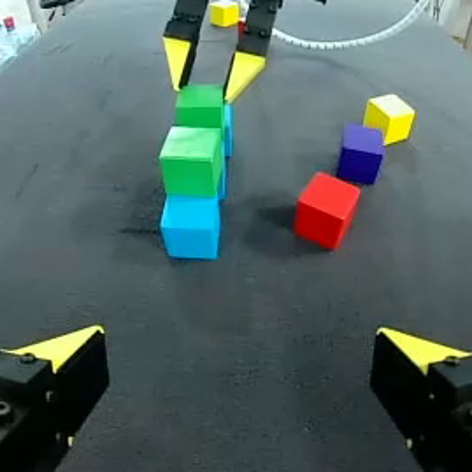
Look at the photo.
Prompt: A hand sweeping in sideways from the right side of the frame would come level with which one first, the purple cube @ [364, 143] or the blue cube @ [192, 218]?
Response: The purple cube.

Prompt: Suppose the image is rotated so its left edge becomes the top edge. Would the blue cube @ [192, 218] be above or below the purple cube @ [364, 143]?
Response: Above.

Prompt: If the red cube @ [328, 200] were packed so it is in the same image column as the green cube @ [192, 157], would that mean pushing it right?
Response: No.

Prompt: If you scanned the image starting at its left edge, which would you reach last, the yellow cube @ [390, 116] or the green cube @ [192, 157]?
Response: The yellow cube.

